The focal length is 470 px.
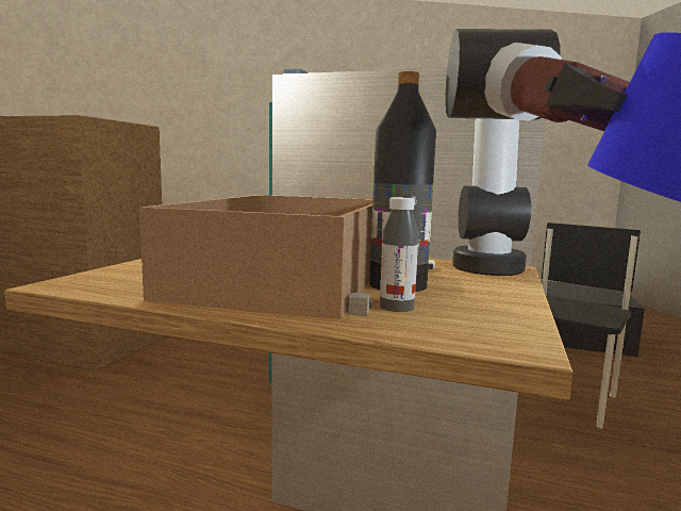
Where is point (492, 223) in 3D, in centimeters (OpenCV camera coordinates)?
(26.3, -5.6, 82.1)

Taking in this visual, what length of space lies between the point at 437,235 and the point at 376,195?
1.992 ft

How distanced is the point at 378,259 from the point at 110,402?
1.99 m

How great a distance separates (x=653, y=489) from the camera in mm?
1690

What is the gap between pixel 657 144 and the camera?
31.8 cm

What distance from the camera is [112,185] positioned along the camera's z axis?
2537mm

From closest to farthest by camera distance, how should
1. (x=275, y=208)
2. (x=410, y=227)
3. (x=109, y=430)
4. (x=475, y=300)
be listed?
(x=410, y=227), (x=475, y=300), (x=275, y=208), (x=109, y=430)

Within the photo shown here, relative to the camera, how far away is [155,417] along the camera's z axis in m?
2.08

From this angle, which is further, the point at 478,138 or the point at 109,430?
the point at 109,430

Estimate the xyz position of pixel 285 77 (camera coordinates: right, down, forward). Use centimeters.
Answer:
(-15.4, -49.9, 132.8)

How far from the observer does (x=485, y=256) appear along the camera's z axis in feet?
2.69

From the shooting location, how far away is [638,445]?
1.97 metres

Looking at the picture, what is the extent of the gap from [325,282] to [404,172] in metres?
0.21

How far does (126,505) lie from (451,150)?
1.49 meters

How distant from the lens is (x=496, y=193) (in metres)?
0.82

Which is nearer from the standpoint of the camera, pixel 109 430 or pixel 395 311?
pixel 395 311

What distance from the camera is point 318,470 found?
1494 mm

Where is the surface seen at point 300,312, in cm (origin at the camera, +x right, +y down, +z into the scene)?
(-4.7, 6.8, 56.4)

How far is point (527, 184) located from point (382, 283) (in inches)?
28.90

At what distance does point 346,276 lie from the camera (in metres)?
0.57

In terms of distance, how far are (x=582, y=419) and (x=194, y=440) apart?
5.622 feet

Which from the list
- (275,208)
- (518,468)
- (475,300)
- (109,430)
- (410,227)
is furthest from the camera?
(109,430)
